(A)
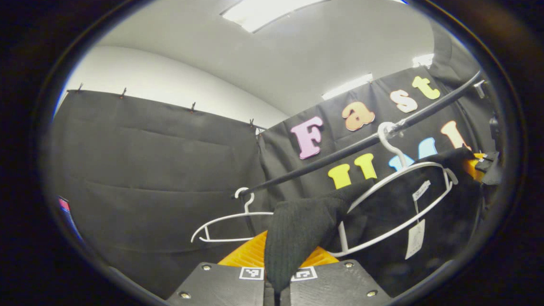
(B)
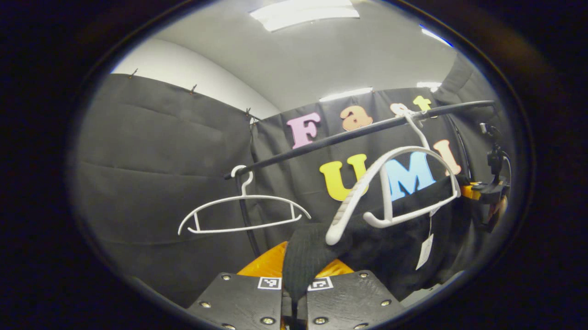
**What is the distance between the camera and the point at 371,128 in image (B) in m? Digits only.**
0.260

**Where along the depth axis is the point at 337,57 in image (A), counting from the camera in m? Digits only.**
1.904

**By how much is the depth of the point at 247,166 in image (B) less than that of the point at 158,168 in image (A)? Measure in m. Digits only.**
0.338

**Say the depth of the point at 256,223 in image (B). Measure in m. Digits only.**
1.030

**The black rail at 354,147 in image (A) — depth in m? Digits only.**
0.282

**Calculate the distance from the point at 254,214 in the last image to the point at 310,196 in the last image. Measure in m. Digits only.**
0.458

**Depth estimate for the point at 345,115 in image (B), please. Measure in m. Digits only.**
1.207

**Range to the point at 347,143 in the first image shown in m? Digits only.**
1.104

